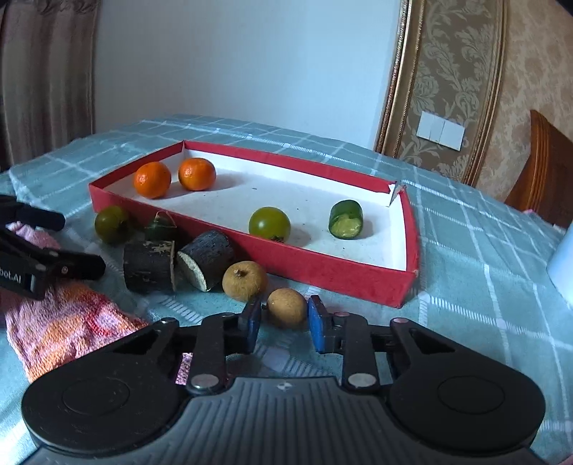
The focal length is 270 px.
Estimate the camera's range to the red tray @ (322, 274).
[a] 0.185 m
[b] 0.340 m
a

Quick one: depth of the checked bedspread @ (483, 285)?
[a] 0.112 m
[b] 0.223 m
b

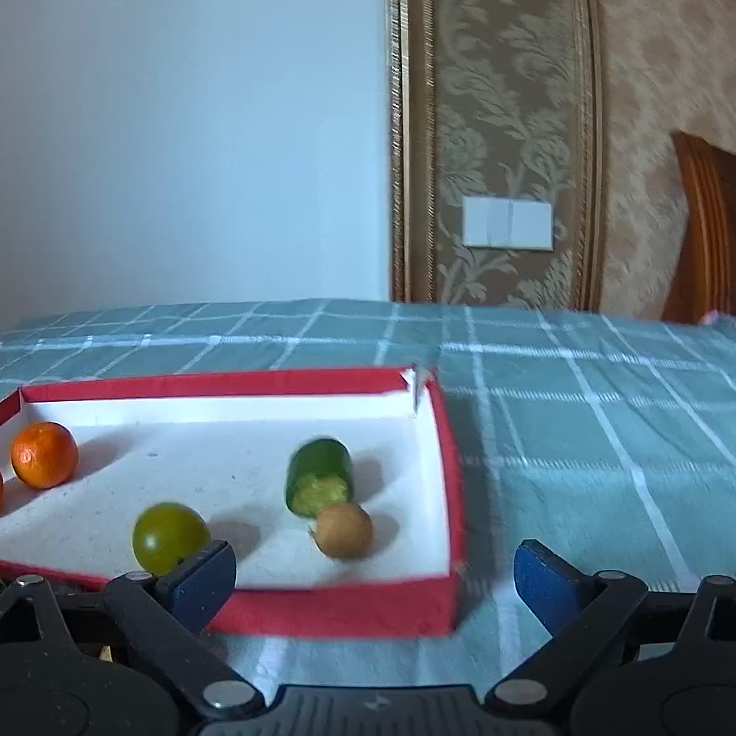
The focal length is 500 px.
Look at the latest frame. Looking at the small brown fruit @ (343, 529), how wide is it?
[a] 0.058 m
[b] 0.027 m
b

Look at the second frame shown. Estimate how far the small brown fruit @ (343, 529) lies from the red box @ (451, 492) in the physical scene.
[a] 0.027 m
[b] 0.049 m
b

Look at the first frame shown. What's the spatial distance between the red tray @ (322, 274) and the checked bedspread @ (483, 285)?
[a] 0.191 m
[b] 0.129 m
a

